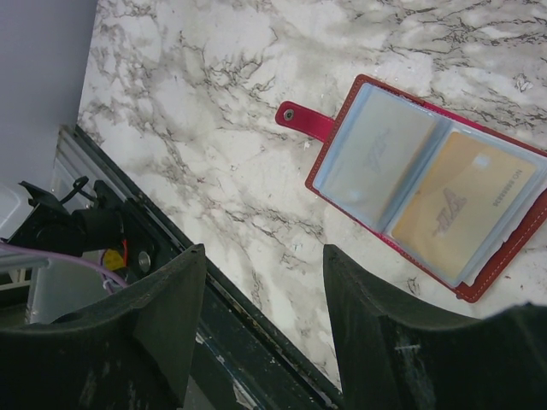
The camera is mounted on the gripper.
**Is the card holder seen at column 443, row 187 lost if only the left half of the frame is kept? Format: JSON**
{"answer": "yes"}

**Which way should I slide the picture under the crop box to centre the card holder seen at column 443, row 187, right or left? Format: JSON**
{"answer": "left"}

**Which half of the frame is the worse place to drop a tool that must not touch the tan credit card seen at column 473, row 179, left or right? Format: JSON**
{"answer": "right"}

